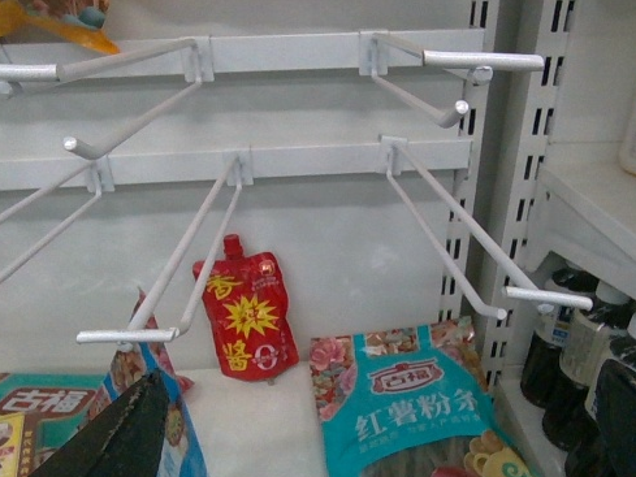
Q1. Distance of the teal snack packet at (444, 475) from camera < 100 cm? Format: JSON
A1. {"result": true}

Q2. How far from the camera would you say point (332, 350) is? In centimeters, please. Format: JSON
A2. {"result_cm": 61.7}

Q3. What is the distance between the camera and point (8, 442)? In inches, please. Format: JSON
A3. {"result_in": 18.0}

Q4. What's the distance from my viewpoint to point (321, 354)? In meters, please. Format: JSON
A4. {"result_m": 0.614}

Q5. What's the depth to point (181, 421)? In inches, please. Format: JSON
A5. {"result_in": 15.1}

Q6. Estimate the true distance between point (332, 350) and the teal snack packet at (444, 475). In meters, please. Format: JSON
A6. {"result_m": 0.225}

